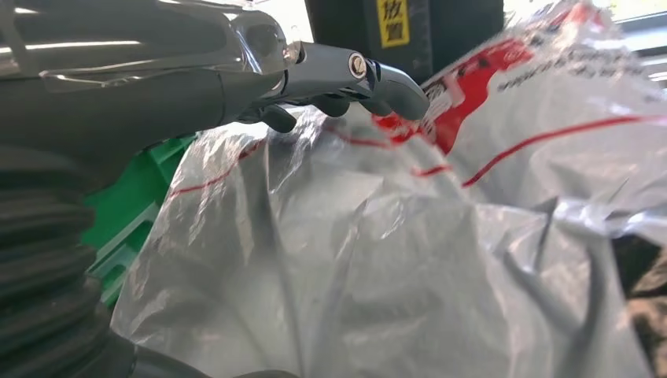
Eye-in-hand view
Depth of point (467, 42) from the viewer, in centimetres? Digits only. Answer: 23.5
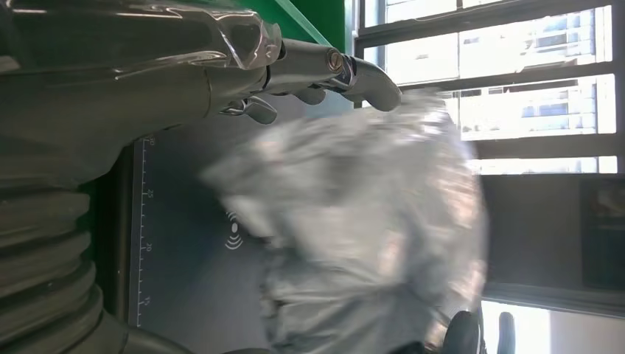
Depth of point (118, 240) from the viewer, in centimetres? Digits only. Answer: 25.6
